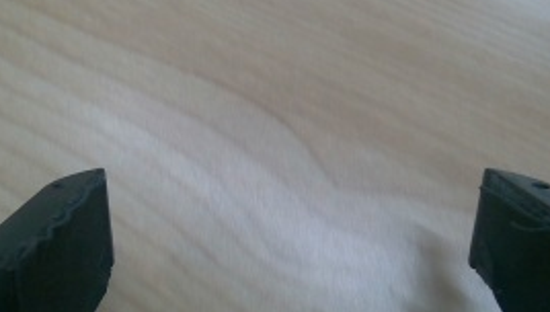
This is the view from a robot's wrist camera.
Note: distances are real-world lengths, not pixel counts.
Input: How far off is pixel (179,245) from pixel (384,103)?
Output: 7.2 cm.
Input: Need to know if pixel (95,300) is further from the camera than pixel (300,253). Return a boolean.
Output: False
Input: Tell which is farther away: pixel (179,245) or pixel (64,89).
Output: Pixel (64,89).
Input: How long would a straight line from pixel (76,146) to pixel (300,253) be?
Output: 7.3 cm.
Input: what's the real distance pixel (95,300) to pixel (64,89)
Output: 8.2 cm.
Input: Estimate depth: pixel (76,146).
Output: 13.0 cm.
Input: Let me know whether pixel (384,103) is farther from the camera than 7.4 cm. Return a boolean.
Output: True
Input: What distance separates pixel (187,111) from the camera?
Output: 13.4 cm.
